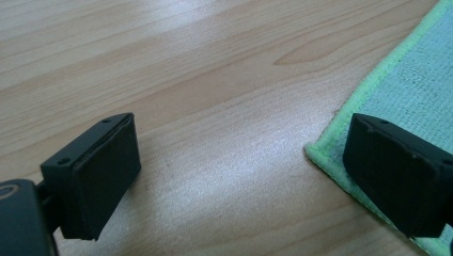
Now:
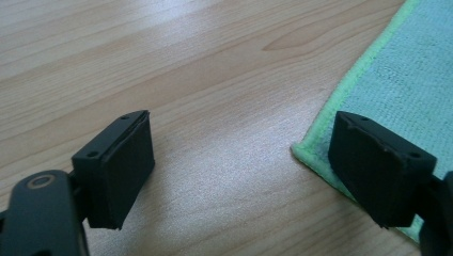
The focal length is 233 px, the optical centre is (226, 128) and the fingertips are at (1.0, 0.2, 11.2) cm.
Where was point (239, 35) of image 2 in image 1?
[249, 47]
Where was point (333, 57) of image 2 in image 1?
[350, 74]
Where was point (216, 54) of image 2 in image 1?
[223, 68]
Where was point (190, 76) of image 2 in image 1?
[195, 92]
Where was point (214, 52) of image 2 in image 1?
[221, 66]
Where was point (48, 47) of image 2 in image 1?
[45, 56]
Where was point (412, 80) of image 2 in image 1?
[439, 86]
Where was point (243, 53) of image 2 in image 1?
[252, 68]
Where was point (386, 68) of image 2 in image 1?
[411, 72]
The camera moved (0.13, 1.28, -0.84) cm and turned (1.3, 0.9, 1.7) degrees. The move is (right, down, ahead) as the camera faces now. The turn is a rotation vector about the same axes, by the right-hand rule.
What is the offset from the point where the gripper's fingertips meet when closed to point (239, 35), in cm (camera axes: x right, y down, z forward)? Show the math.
Same point in image 1: (249, 47)
Lens distortion: small
With the camera's turn undone = (249, 47) rotated by (-1.3, -0.9, -1.7) degrees = (243, 52)
Parallax in y = 52 - 35 = 17 px
Pixels from centre = 52 - 128 = -76 px
Depth = (focal length * move down - pixels from centre * move ahead) / parallax = (233 * 1.28 - (-76) * (-0.84)) / 17 = (298.24 - 63.84) / 17 = 234.4 / 17 = 13.8 cm
Right of the camera = (x - centre x) * depth / focal length = (239 - 226) * 13.8 / 233 = 0.8 cm
Down from the camera = (y - centre y) * depth / focal length = (35 - 128) * 13.8 / 233 = -5.5 cm
From the fingertips = (right, down, depth) - fingertips = (0.8, -5.5, 13.8) - (1.0, 0.2, 11.2) = (-0.2, -5.7, 2.6) cm
Would the fingertips close on that exact spot? no
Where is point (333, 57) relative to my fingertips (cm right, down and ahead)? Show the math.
Same point in image 1: (350, 74)
Lens distortion: small
With the camera's turn undone = (350, 74) rotated by (-1.3, -0.9, -1.7) degrees = (343, 76)
Parallax in y = 76 - 57 = 19 px
Pixels from centre = 76 - 128 = -52 px
Depth = (focal length * move down - pixels from centre * move ahead) / parallax = (233 * 1.28 - (-52) * (-0.84)) / 19 = (298.24 - 43.68) / 19 = 254.56 / 19 = 13.4 cm
Right of the camera = (x - centre x) * depth / focal length = (333 - 226) * 13.4 / 233 = 6.2 cm
Down from the camera = (y - centre y) * depth / focal length = (57 - 128) * 13.4 / 233 = -4.1 cm
From the fingertips = (right, down, depth) - fingertips = (6.2, -4.1, 13.4) - (1.0, 0.2, 11.2) = (5.2, -4.3, 2.2) cm
Would the fingertips close on that exact spot? no
